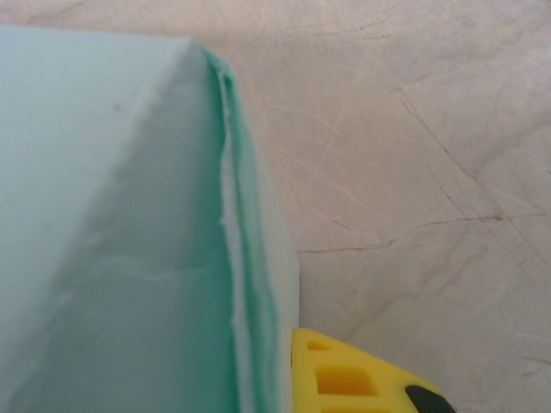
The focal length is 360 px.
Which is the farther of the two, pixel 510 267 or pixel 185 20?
pixel 185 20

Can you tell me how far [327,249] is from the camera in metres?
0.130

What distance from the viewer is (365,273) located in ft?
0.413

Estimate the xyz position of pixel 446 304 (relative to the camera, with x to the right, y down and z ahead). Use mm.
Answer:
(57, 32, 118)

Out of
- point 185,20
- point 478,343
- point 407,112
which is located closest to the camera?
point 478,343

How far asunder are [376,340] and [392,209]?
0.045 meters

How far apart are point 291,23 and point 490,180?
0.329 ft

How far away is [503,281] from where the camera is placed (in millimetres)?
116

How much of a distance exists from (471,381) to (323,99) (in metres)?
0.111

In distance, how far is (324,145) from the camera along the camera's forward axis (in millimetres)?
139

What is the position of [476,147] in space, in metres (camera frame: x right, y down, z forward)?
(0.071, -0.021, 0.127)

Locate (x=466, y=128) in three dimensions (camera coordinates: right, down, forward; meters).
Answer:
(0.068, -0.028, 0.129)

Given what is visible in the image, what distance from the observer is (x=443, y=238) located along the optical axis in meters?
0.123

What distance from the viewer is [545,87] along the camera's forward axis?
0.414ft

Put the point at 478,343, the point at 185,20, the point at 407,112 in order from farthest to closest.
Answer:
the point at 185,20 → the point at 407,112 → the point at 478,343

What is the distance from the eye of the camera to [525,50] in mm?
130

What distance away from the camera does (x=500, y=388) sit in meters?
0.110

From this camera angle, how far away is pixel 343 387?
0.072 m

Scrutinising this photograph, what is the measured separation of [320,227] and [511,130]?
7.5cm

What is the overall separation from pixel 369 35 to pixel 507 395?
13.5cm

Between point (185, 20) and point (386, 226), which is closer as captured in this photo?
point (386, 226)

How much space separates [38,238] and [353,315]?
116 mm

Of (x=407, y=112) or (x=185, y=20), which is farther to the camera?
(x=185, y=20)
